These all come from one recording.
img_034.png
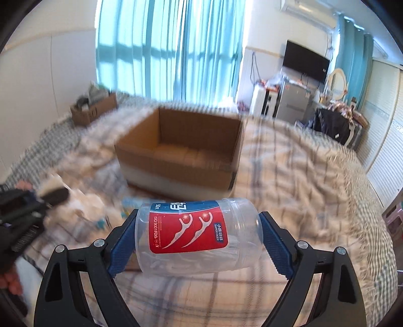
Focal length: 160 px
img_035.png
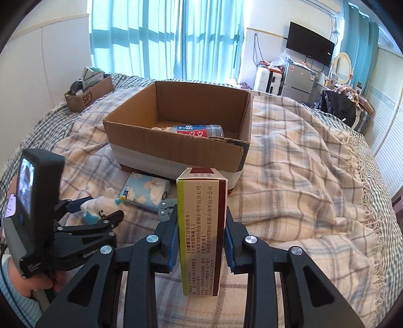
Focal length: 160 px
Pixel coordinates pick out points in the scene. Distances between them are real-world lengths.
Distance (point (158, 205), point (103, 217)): 8.3 cm
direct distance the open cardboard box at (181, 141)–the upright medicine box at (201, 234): 12.3 cm
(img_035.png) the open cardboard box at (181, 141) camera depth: 18.2 cm
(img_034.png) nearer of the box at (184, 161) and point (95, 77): the box at (184, 161)
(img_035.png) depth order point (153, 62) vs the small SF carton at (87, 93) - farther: point (153, 62)
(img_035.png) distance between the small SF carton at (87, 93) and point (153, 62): 121.6 cm
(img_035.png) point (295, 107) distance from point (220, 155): 38.2 cm
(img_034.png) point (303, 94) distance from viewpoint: 150.2 cm
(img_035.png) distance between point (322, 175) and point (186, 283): 33.3 cm
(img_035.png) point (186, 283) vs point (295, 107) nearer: point (186, 283)
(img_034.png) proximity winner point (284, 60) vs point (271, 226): point (271, 226)
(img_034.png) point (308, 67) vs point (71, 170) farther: point (308, 67)
